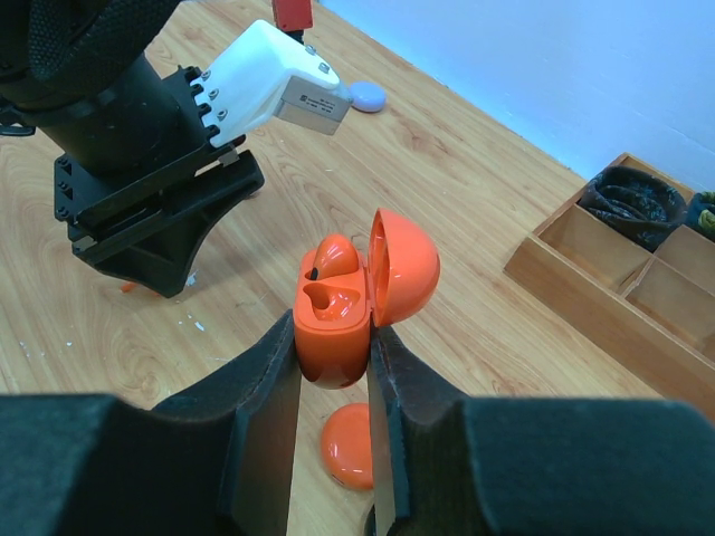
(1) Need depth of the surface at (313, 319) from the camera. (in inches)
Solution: approximately 4.4 in
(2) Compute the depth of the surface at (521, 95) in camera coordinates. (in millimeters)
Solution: approximately 602 mm
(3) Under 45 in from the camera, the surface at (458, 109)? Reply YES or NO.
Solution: YES
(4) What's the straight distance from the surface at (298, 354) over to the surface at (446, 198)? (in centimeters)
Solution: approximately 37.4 cm
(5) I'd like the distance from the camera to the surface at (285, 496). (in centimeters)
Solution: approximately 10.6 cm
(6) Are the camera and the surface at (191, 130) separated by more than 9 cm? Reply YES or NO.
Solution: YES
